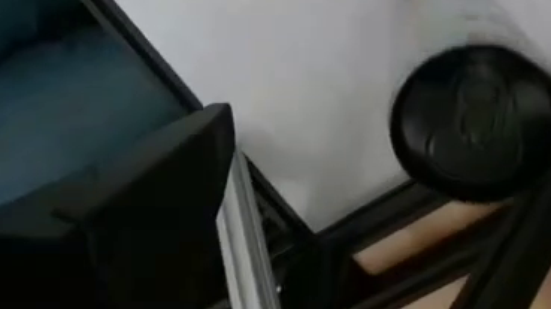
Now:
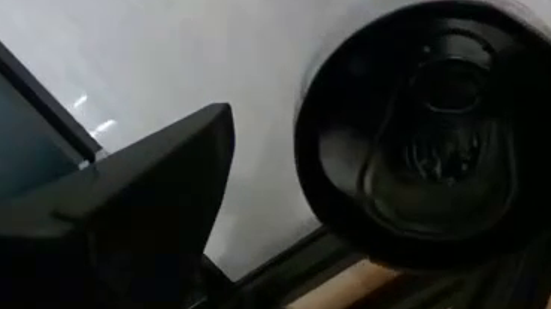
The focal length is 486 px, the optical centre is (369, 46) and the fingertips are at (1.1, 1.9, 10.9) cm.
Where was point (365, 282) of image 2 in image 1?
[418, 240]
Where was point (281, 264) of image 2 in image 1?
[352, 221]
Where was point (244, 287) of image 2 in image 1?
[322, 238]
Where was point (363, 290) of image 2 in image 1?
[416, 248]
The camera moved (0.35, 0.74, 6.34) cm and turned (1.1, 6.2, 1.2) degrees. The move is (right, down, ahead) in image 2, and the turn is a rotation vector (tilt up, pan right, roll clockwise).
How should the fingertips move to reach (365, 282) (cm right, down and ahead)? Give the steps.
In image 1: (418, 240)
Lens distortion: small
With the camera's turn undone = (418, 240) rotated by (-1.1, -6.2, -1.2) degrees = (370, 249)
Disparity in y = 249 − 282 = -33 px
Pixels from centre = 249 − 46 = 203 px
Depth = (focal length × move down − pixels from centre × move ahead) / disparity = (486 × 0.74 − 203 × 6.34) / (-33) = (359.64 − 1287.02) / (-33) = -927.38 / (-33) = 28.1 cm
Right of the camera = (x − centre x) × depth / focal length = (365 − 369) × 28.1 / 486 = -0.2 cm
Down from the camera = (y − centre y) × depth / focal length = (282 − 46) × 28.1 / 486 = 13.6 cm
From the fingertips = (right, down, depth) − fingertips = (-0.2, 13.6, 28.1) − (1.1, 1.9, 10.9) = (-1.3, 11.7, 17.2) cm
Would the fingertips close on that exact spot? no
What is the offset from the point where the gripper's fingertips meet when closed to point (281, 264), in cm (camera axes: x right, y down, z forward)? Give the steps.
In image 1: (352, 221)
Lens distortion: small
With the camera's turn undone = (352, 221) rotated by (-1.1, -6.2, -1.2) degrees = (302, 234)
Disparity in y = 234 − 264 = -30 px
Pixels from centre = 234 − 46 = 188 px
Depth = (focal length × move down − pixels from centre × move ahead) / disparity = (486 × 0.74 − 188 × 6.34) / (-30) = (359.64 − 1191.92) / (-30) = -832.28 / (-30) = 27.7 cm
Right of the camera = (x − centre x) × depth / focal length = (281 − 369) × 27.7 / 486 = -5.0 cm
Down from the camera = (y − centre y) × depth / focal length = (264 − 46) × 27.7 / 486 = 12.4 cm
From the fingertips = (right, down, depth) − fingertips = (-5.0, 12.4, 27.7) − (1.1, 1.9, 10.9) = (-6.1, 10.5, 16.8) cm
Would the fingertips close on that exact spot? no
